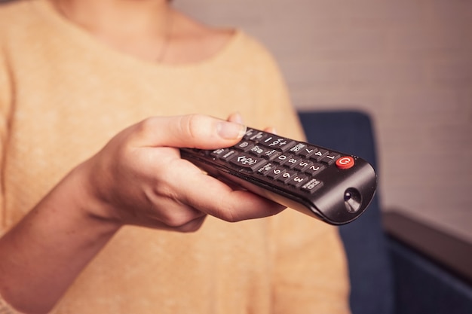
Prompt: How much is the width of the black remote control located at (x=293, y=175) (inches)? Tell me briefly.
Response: 1.5 in or so.

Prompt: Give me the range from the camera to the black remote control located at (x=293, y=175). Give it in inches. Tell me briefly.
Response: Around 15.9 in.

